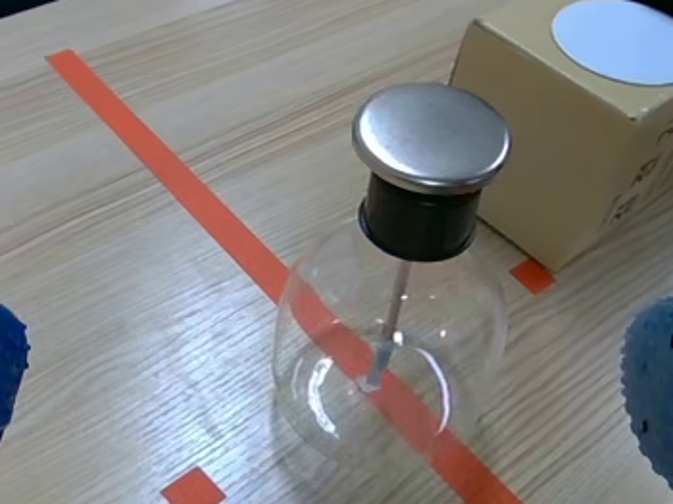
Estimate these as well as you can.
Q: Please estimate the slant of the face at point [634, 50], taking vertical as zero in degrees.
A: about 87 deg
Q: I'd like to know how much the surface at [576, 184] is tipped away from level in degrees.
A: about 89 deg
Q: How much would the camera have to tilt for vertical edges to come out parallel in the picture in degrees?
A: about 47 deg
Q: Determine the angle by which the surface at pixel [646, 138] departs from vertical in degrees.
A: about 2 deg
